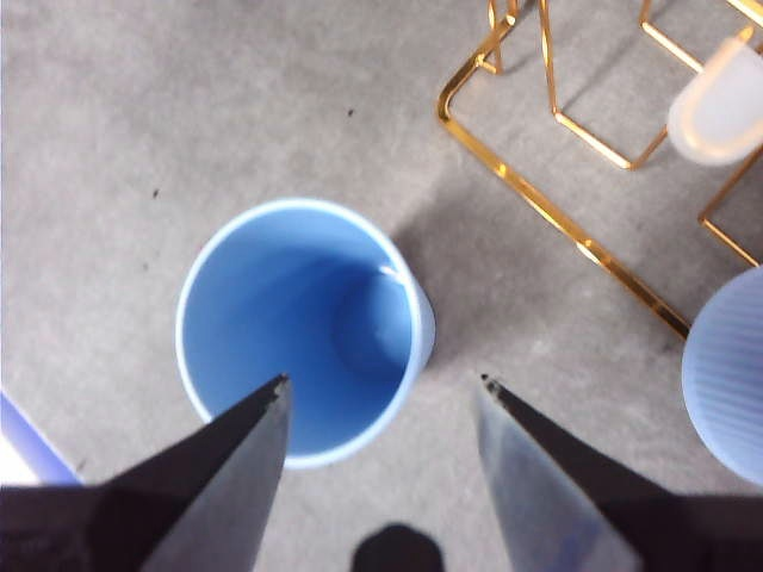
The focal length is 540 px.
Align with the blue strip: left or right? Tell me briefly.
Pretty sure it's left.
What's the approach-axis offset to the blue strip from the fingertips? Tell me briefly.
About 0.16 meters.
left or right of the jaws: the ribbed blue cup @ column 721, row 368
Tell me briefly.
It's right for the ribbed blue cup @ column 721, row 368.
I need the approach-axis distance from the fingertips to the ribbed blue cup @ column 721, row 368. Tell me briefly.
That'd be 0.05 meters.
